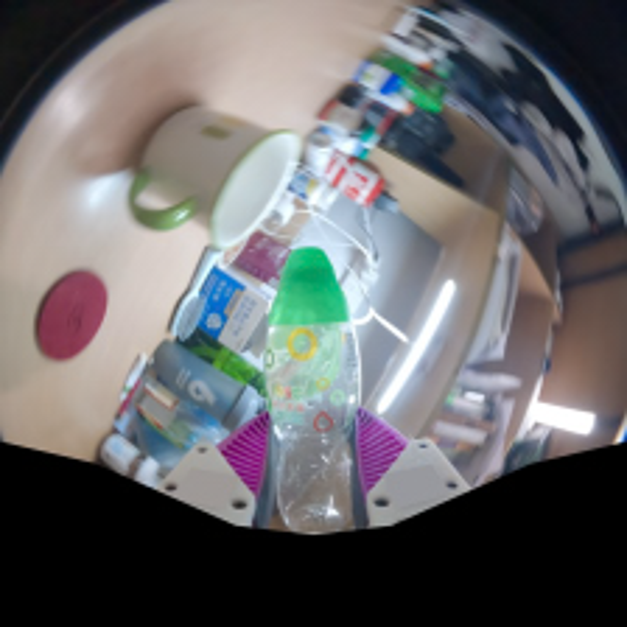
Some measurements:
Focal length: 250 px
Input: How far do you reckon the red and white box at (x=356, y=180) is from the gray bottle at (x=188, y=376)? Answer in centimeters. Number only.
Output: 55.2
